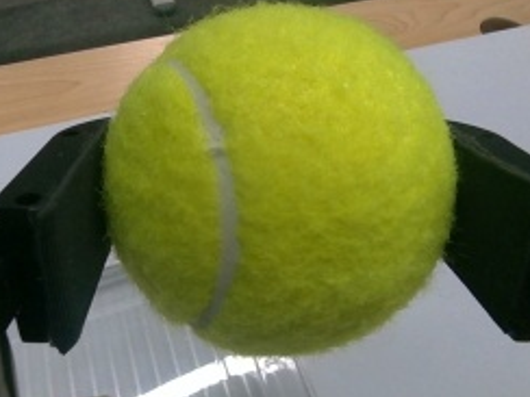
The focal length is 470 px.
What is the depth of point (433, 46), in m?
0.408
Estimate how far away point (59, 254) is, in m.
0.077
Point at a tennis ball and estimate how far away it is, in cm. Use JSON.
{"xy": [281, 161], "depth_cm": 6.0}
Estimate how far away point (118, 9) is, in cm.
148.8
